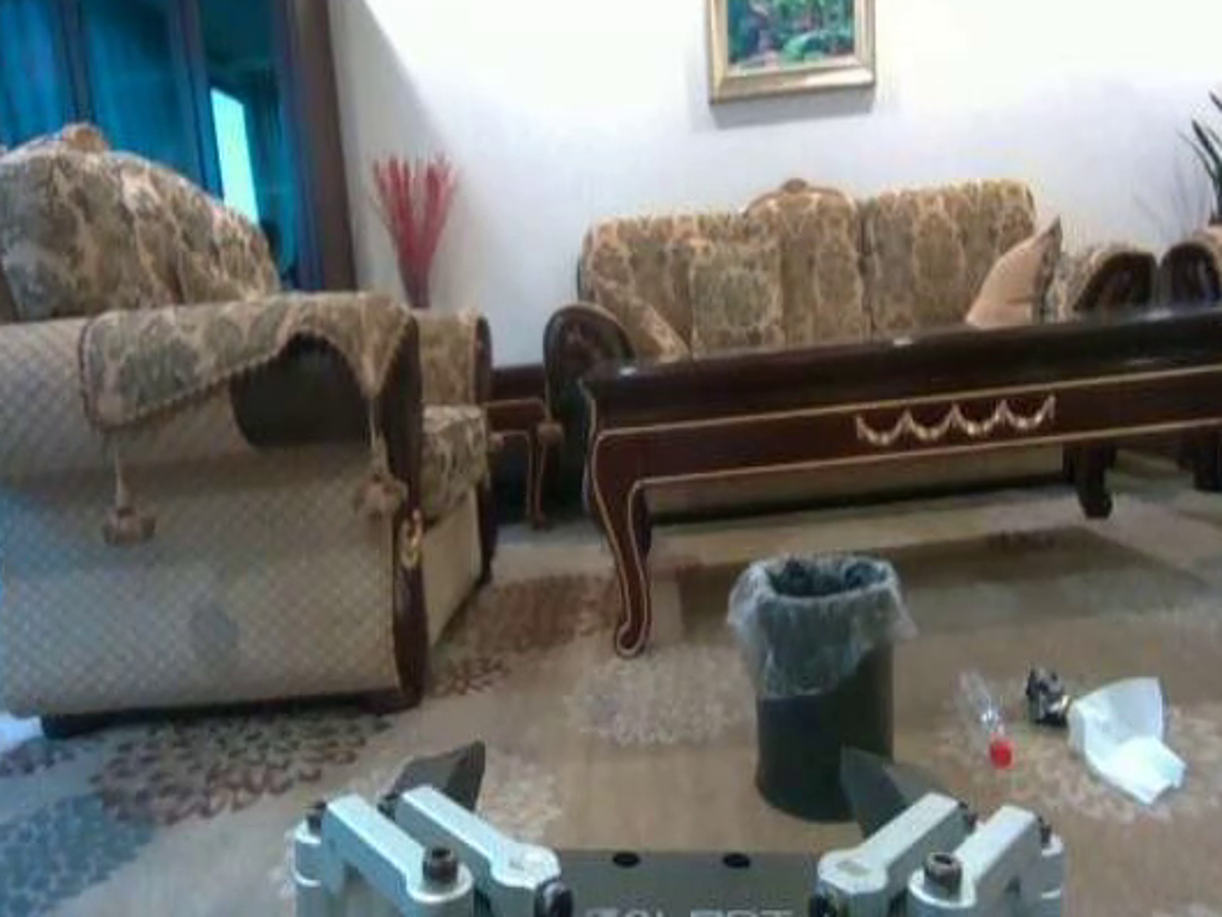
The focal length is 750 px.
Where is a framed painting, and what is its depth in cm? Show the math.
Location: (788, 21)
Edge pixels: (708, 31), (874, 31)
Span in pixels = 874 − 708 = 166 px
True span ≈ 77.4 cm
Depth = focal length × true span / span in pixels = 750 × 77.4 / 166 = 349.7 cm
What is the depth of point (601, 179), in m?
3.586
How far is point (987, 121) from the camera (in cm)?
350.9
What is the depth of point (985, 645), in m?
1.611
